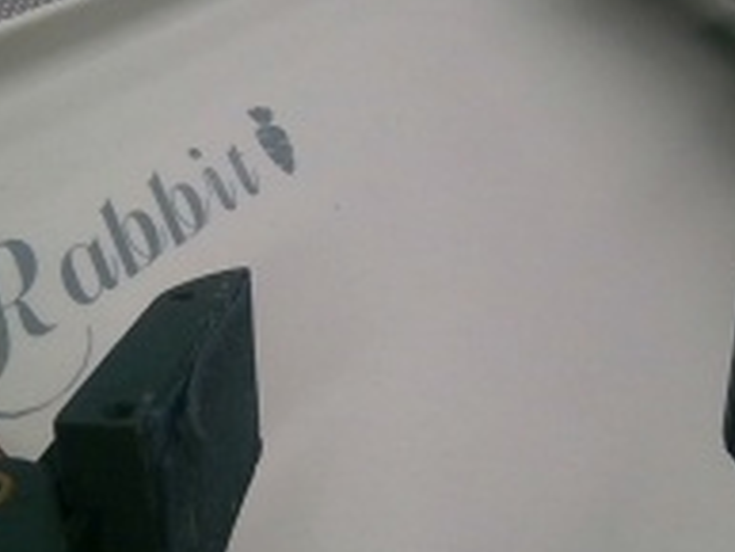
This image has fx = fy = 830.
Question: How far does the beige tray @ 519,93 sit from the surface at 622,207? I need it in cm. Reply in plain English.
Answer: Going straight from the surface at 622,207 to the beige tray @ 519,93 covers 4.8 centimetres.

Question: What depth would a depth sensor at the camera report for the beige tray @ 519,93? I need it in cm. Reply in plain English.
Answer: From where the picture was taken, the beige tray @ 519,93 is about 26.1 centimetres away.

Question: What's the distance to the surface at 169,36 from the camera position? I need it in cm. Reply in plain English.
Answer: The distance between the camera and the surface at 169,36 comes out to 21.2 centimetres.

Question: how far is the surface at 146,466 from the surface at 169,36 in real life
I need it in cm. Reply in plain English.
Answer: Measured in 3D, the distance from the surface at 169,36 to the surface at 146,466 is 16.4 centimetres.

Question: Please report the distance between the lens and the surface at 573,173. I need it in cm. Reply in plain English.
Answer: The camera sees the surface at 573,173 at a depth of 25.1 centimetres.

Question: How far does the camera sit from the surface at 603,519? I need it in cm. Reply in plain English.
Answer: The surface at 603,519 lies at roughly 18.9 centimetres from the camera.

Question: Range to the surface at 146,466? I need it in cm. Reply in plain English.
Answer: The range from the camera to the surface at 146,466 is 7.0 centimetres.

